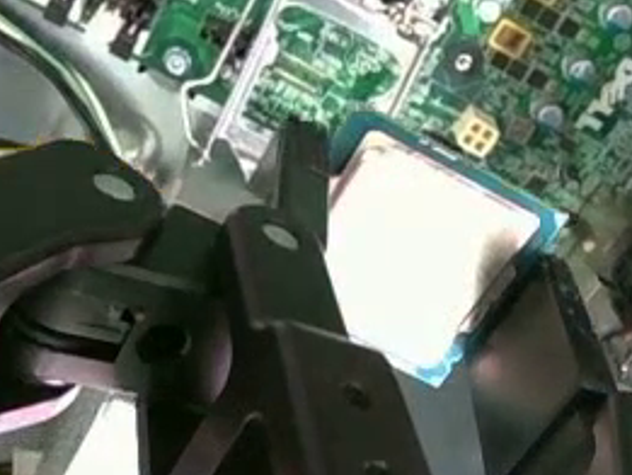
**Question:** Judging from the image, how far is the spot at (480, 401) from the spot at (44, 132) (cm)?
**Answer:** ~22cm

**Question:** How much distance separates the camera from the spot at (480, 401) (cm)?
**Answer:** ~15cm

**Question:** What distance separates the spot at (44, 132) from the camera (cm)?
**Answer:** ~32cm

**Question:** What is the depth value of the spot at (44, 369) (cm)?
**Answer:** ~10cm

